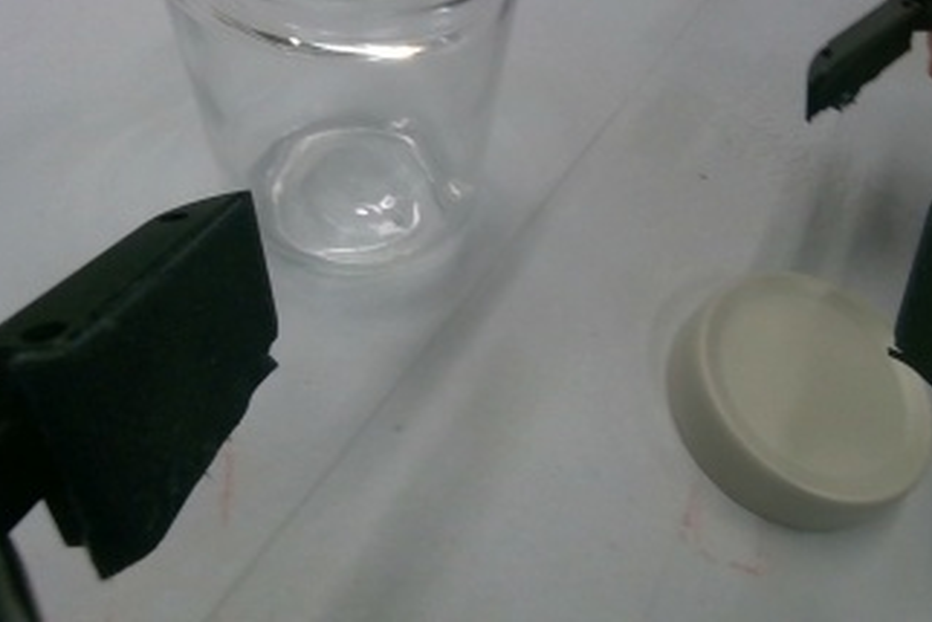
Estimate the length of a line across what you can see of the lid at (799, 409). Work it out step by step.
Real span ≈ 7.8 cm
Endpoints: (723, 289), (868, 516)
Apparent span = √((868 − 723)² + (516 − 289)²) = 269 px
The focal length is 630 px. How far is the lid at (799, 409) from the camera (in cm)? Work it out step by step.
Distance from the camera = focal length × real span / apparent span = 630 × 7.8 / 269 = 18.3 cm
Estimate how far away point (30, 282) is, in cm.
18.1
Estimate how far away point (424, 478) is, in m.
0.17
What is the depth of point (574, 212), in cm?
24.2
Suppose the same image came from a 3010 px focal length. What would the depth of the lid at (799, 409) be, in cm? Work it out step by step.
Distance from the camera = focal length × real span / apparent span = 3010 × 7.8 / 269 = 87.3 cm
